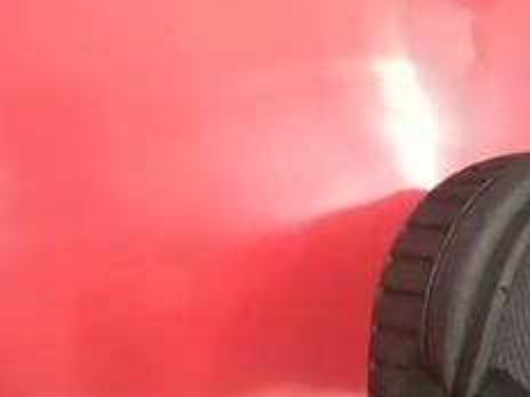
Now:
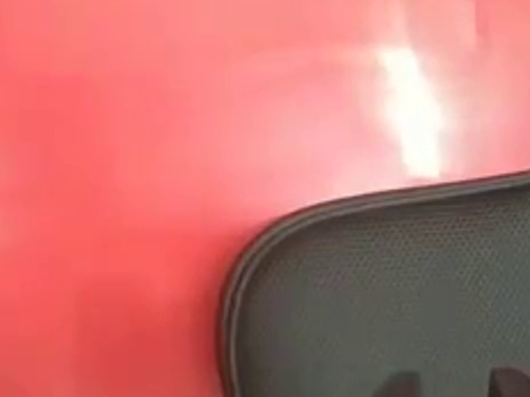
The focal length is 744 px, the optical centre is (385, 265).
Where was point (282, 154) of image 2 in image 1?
[280, 167]
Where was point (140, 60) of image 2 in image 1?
[139, 75]
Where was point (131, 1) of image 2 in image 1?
[130, 16]
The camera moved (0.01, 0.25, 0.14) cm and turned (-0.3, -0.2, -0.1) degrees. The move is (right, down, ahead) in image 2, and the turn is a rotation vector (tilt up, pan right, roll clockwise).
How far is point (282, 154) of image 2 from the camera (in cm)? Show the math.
Same point in image 1: (280, 167)
Lens distortion: small
Corrected for the turn = (280, 167) rotated by (0.3, 0.2, 0.1) degrees = (283, 163)
Shift in y = 163 - 154 = 9 px, too small to triangulate
Depth ≈ 21.5 cm
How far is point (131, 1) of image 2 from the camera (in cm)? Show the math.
Same point in image 1: (130, 16)
Lens distortion: small
Corrected for the turn = (130, 16) rotated by (0.3, 0.2, 0.1) degrees = (133, 12)
Shift in y = 12 - 1 = 11 px
Pixels from centre = 12 - 265 = -253 px
Depth = (focal length · move down - pixels from centre · move ahead) / shift = (744 · 0.25 - (-253) · 0.14) / 11 = (186 - (-35.42)) / 11 = 221.42 / 11 = 20.1 cm
